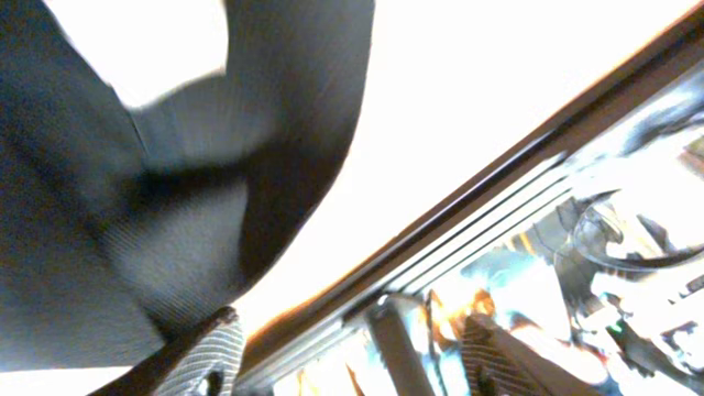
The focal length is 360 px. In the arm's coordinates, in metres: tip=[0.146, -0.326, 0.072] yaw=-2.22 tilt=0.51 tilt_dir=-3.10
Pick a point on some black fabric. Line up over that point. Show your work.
Black fabric: at (160, 198)
Spot straight below the gripper: (286, 140)
Gap right in the image ≈ -0.055 m
Gap up in the image ≈ -0.017 m
Image right, in the arm's axes = (cos(yaw), sin(yaw)) = (cos(-2.22), sin(-2.22)) = (-0.605, -0.797)
Image up, in the arm's axes = (-sin(yaw), cos(yaw)) = (0.797, -0.605)
Move = gap right × image right + gap up × image up = -0.055 × (-0.605, -0.797) + (-0.017) × (0.797, -0.605) = (0.020, 0.054) m
Goal = tip + move = (0.146, -0.326) + (0.020, 0.054) = (0.166, -0.272) m
Distance to move = √(0.020² + 0.054²) = 0.058 m
Already lined up (within 0.02 m)? 0.058 ≥ 0.02, so no
